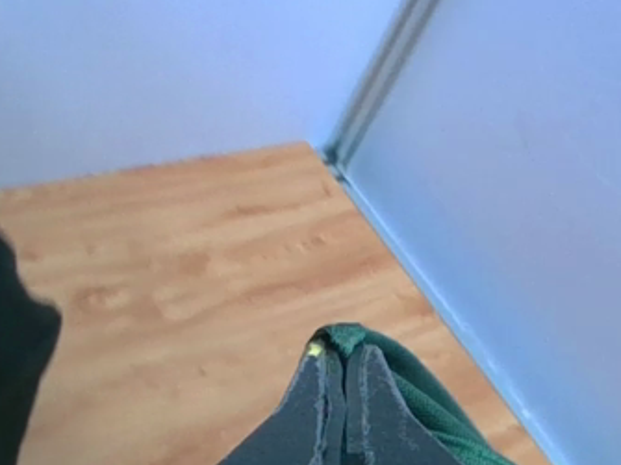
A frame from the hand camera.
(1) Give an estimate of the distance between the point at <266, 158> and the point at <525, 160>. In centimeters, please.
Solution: 30.4
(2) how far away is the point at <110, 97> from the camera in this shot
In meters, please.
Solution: 0.802
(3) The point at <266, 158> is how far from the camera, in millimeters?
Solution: 968
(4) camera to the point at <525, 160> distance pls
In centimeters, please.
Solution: 87.3
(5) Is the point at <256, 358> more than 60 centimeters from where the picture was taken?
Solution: yes
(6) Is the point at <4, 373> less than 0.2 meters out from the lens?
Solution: no
